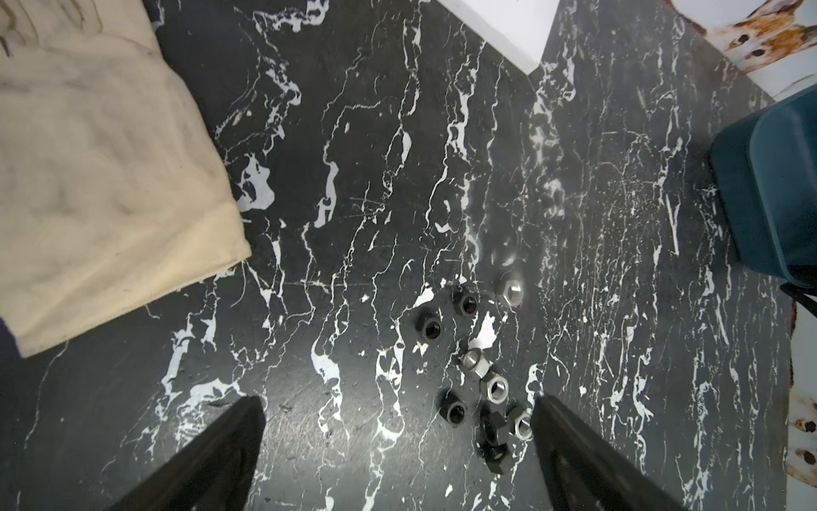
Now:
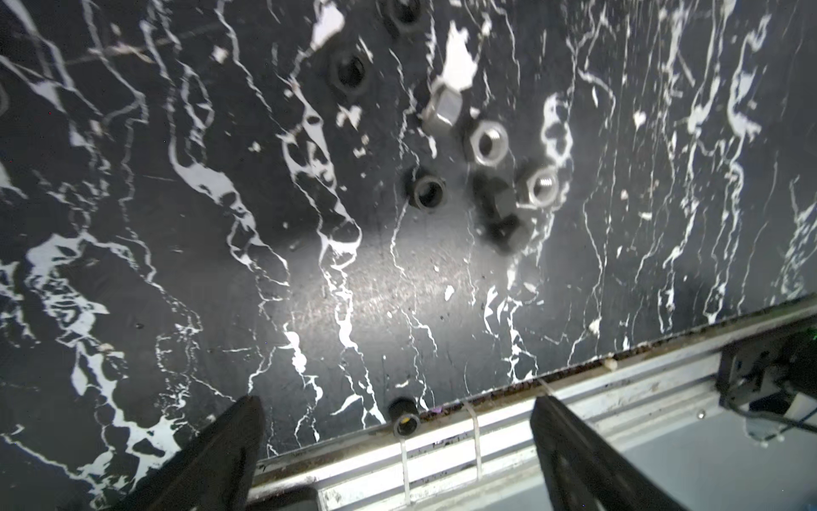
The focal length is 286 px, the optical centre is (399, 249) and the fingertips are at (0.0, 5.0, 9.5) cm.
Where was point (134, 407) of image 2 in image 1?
out of view
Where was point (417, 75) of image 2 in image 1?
[463, 334]
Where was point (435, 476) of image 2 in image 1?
out of view
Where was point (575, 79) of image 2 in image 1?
[548, 357]
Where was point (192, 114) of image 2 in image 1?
[336, 326]
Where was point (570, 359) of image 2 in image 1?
out of view
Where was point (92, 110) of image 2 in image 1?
[284, 310]
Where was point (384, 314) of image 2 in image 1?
[400, 498]
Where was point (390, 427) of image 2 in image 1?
out of view
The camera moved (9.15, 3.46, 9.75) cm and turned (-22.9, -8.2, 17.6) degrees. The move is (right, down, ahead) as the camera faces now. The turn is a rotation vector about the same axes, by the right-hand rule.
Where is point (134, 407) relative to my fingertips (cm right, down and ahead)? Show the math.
In image 1: out of view, so can't triangulate
Estimated depth ≈ 16.7 cm
Right of the camera ≈ -15.6 cm
Down from the camera ≈ 8.7 cm
Offset = (right, down, depth) - fingertips = (-15.6, 8.7, 16.7) - (0.0, 5.0, 9.5) = (-15.6, 3.7, 7.2) cm
Would the fingertips close on that exact spot? no
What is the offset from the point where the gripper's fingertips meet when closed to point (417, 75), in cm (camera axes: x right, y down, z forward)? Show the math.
In image 1: (463, 334)
Lens distortion: small, but non-square pixels can throw off triangulation
Estimated depth ≈ 16.4 cm
Right of the camera ≈ 1.0 cm
Down from the camera ≈ -9.4 cm
Offset = (right, down, depth) - fingertips = (1.0, -9.4, 16.4) - (0.0, 5.0, 9.5) = (1.0, -14.4, 6.9) cm
Would the fingertips close on that exact spot? no
